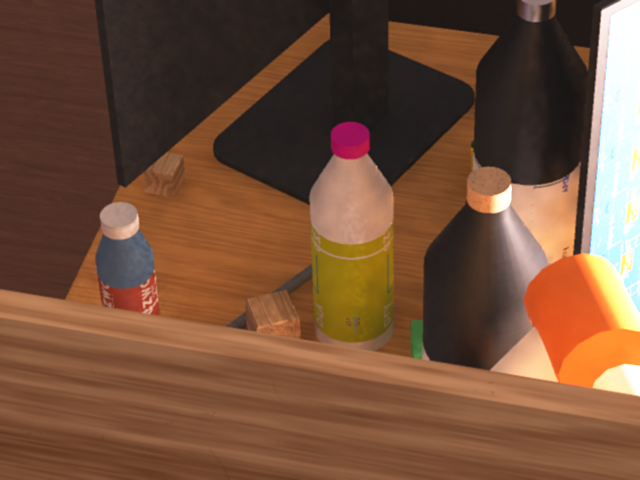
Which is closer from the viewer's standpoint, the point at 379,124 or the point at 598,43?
the point at 598,43

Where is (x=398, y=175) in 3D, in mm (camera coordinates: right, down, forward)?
(71, -59, 1854)

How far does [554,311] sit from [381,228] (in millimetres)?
299

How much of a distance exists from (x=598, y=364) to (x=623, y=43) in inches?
8.60

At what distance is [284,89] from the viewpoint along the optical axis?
194.3 cm

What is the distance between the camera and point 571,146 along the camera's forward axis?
5.270 feet

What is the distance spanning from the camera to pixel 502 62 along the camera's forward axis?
1.567 meters

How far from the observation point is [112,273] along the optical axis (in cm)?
163.1

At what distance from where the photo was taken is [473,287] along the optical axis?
140.9 centimetres

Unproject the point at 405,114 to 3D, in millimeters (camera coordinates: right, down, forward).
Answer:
(80, -118, 1911)

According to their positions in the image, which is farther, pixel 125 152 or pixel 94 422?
pixel 125 152

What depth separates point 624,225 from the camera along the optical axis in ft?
4.925

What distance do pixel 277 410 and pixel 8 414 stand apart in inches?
6.37

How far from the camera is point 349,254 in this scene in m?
1.621

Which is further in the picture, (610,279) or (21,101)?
(21,101)

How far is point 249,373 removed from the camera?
105.4cm

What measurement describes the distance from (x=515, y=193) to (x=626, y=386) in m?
0.321
